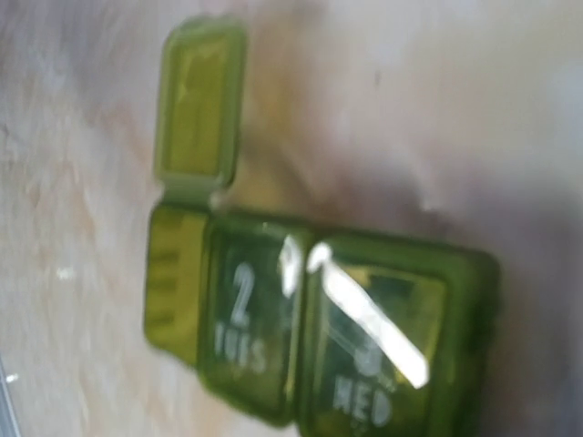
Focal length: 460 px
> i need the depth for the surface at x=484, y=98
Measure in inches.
3.3in
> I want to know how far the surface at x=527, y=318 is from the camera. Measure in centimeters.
7.8cm
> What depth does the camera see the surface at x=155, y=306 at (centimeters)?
11.5cm
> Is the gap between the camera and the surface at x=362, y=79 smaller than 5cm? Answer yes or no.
no
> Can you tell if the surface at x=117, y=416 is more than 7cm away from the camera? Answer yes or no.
yes
